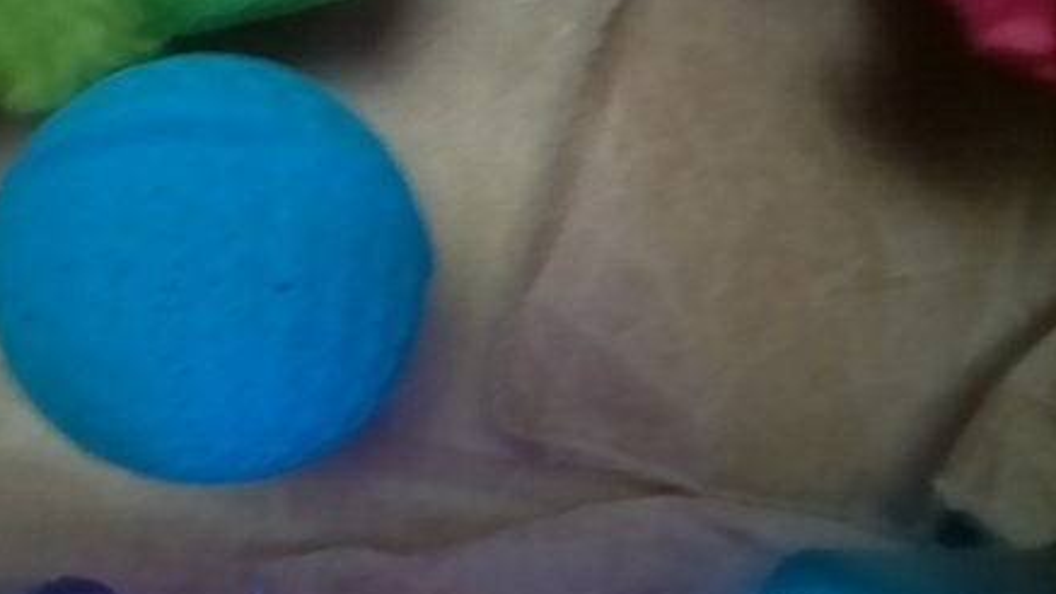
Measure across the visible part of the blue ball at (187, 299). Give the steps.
True span ≈ 3.8 cm
Edges: (80, 443), (337, 101)
Span in pixels = √((337 − 80)² + (443 − 101)²) = 428 px
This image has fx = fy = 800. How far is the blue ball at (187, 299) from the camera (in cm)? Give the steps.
Distance = focal length × true span / span in pixels = 800 × 3.8 / 428 = 7.1 cm
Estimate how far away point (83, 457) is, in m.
0.10
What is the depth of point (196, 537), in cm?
10.1
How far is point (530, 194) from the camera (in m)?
0.09
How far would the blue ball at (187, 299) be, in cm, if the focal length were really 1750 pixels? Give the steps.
Distance = focal length × true span / span in pixels = 1750 × 3.8 / 428 = 15.5 cm
